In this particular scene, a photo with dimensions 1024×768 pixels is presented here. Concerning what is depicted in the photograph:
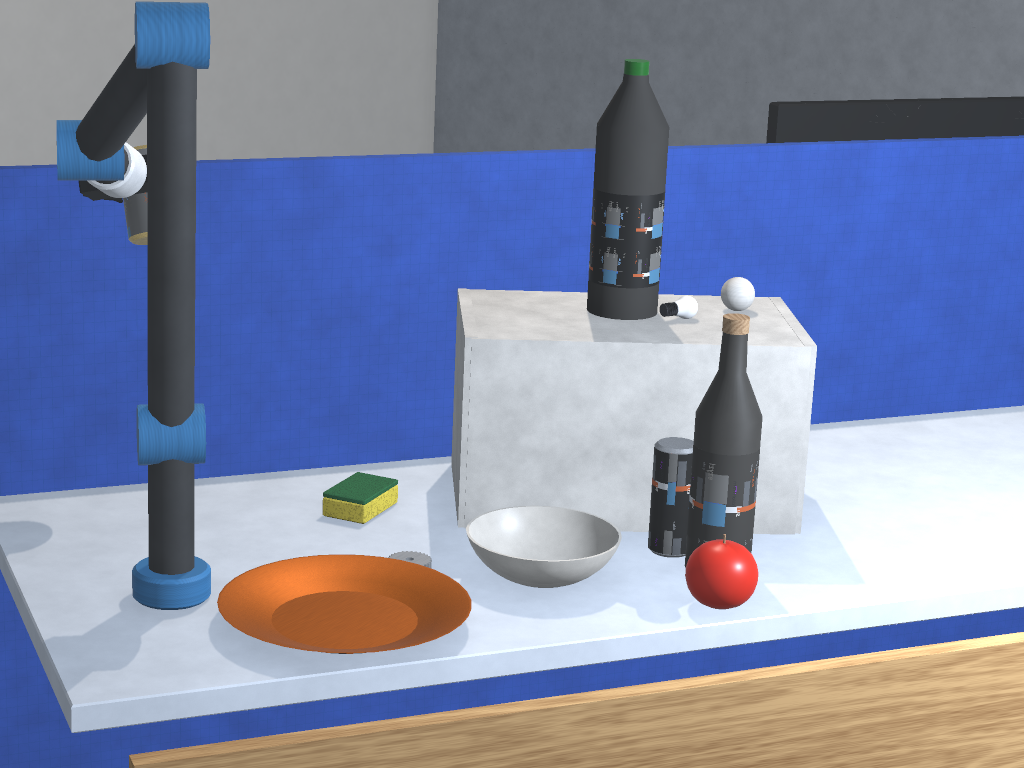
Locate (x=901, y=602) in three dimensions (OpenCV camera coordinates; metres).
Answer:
(0.439, 0.246, 2.320)

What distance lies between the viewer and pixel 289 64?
606.7 cm

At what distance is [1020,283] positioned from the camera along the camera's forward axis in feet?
10.298

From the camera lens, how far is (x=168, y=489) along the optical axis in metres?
2.179

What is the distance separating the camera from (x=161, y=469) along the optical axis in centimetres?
217.3

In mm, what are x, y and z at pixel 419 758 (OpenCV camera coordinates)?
(-78, 317, 1746)

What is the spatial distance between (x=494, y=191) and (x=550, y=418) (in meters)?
0.444

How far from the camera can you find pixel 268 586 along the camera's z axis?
7.359 ft

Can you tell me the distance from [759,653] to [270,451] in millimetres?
869

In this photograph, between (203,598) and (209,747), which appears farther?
(203,598)

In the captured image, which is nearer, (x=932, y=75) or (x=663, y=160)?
(x=663, y=160)

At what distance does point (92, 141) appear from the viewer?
7.054 feet

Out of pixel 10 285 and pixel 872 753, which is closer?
pixel 872 753

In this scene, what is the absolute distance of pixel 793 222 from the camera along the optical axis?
295.6 centimetres

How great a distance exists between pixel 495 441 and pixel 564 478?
9.6 cm

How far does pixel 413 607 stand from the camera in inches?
87.67

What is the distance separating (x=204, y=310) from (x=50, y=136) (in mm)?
3016
